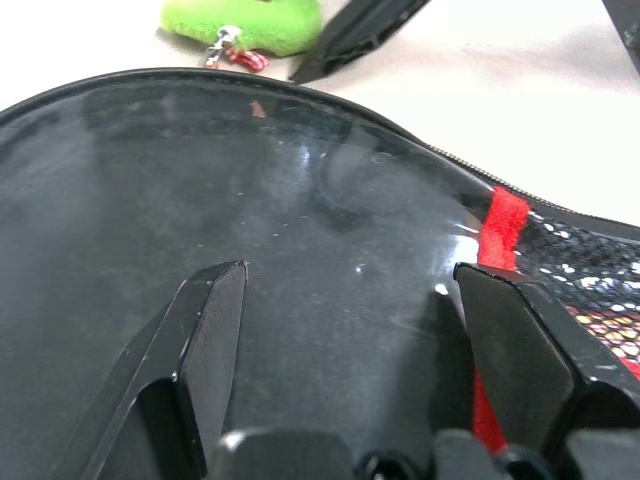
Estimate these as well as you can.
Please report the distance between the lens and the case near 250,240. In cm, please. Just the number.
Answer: 11.8
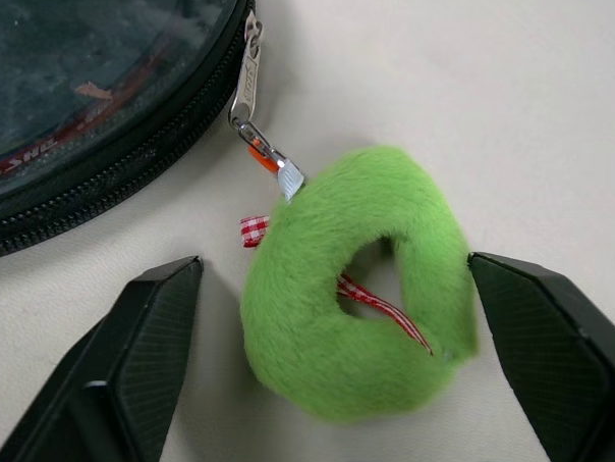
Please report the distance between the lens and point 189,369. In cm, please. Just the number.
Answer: 9.1
